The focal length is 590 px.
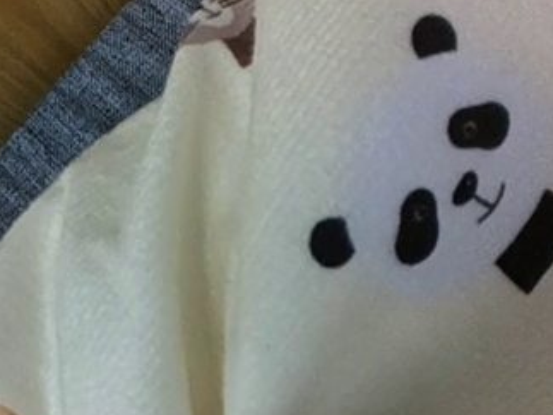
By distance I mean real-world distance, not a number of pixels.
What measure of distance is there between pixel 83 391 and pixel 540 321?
0.288ft

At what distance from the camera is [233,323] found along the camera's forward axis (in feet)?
0.306

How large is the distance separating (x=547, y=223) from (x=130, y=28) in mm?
101

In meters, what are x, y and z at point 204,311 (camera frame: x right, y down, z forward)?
(-0.011, 0.016, 0.087)

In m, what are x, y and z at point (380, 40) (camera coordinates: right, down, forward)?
(0.021, -0.034, 0.115)

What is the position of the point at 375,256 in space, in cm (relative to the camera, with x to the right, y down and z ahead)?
(1.9, 0.9, 10.9)

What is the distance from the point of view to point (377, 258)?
10.9 cm

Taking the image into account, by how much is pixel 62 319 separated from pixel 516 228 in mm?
87

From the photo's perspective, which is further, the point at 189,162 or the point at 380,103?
the point at 380,103

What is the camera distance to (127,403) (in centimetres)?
7.5

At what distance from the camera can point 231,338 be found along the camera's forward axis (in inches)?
3.63

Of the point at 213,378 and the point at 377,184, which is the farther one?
the point at 377,184

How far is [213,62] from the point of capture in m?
0.093

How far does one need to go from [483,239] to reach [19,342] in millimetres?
87

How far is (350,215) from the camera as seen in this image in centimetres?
10.9

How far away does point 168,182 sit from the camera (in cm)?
8.5

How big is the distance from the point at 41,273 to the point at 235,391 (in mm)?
36

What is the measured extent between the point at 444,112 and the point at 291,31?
3.4cm

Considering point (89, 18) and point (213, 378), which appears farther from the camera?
point (89, 18)

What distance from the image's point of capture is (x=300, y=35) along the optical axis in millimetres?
112

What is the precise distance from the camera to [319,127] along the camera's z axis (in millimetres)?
110
